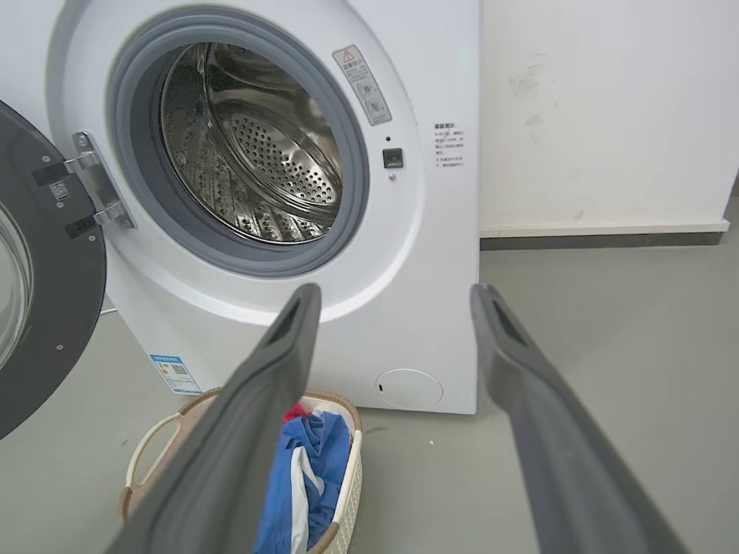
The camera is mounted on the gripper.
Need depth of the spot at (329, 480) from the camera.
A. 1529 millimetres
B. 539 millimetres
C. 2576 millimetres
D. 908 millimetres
B. 539 millimetres
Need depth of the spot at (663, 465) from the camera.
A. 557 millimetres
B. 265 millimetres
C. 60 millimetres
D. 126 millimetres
A. 557 millimetres
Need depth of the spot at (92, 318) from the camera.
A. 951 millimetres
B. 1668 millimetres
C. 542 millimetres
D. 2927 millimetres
C. 542 millimetres
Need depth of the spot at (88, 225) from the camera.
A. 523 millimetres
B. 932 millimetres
A. 523 millimetres
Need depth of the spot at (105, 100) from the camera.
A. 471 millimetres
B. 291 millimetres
A. 471 millimetres
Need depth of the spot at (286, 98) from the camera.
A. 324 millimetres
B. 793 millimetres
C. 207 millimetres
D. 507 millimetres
B. 793 millimetres
